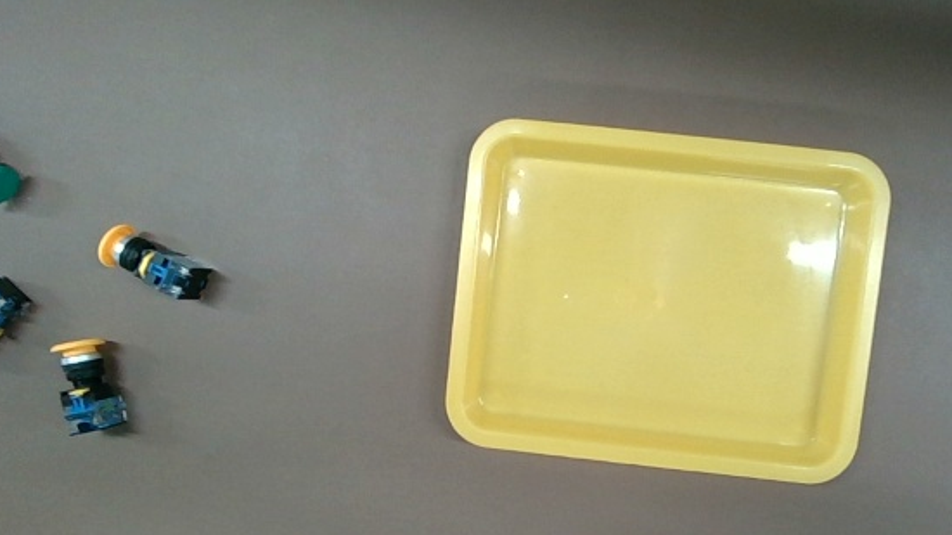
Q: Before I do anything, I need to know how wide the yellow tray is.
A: roughly 13.2 in
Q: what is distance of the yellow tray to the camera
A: About 22.0 in.
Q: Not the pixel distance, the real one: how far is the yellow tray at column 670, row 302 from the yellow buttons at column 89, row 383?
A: Around 19.5 in, point to point.
